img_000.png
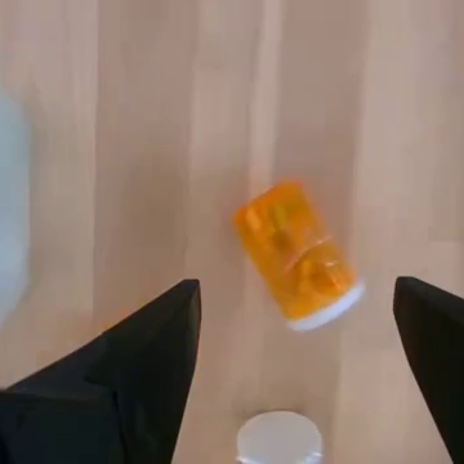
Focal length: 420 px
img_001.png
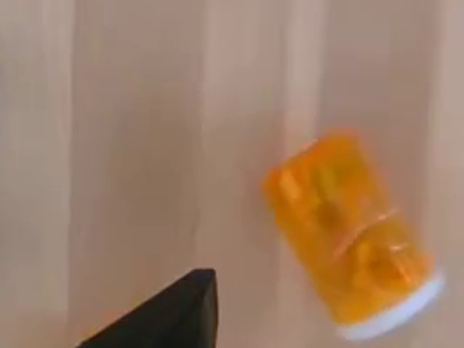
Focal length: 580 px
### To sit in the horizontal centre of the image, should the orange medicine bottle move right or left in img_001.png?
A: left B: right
A

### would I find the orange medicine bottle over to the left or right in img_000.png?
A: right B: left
A

